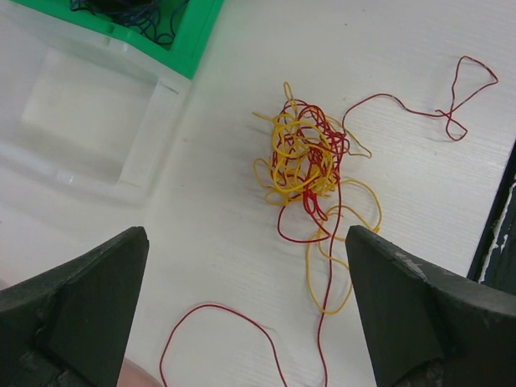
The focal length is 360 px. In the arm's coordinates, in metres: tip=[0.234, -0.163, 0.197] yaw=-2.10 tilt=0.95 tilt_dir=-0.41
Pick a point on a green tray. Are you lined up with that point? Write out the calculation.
Green tray: pixel (179, 56)
Going straight down, the gripper lands at: (284, 219)
Gap right in the image ≈ -0.084 m
Gap up in the image ≈ 0.142 m
Image right, in the arm's axes = (cos(yaw), sin(yaw)) = (cos(-2.10), sin(-2.10)) = (-0.505, -0.863)
Image up, in the arm's axes = (-sin(yaw), cos(yaw)) = (0.863, -0.505)
Move = gap right * image right + gap up * image up = -0.084 * (-0.505, -0.863) + 0.142 * (0.863, -0.505) = (0.165, 0.001) m
Goal = tip + move = (0.234, -0.163) + (0.165, 0.001) = (0.399, -0.162) m
Length of the move = sqrt(0.165^2 + 0.001^2) = 0.165 m
Lined up (within 0.02 m)? 0.165 >= 0.02, so no
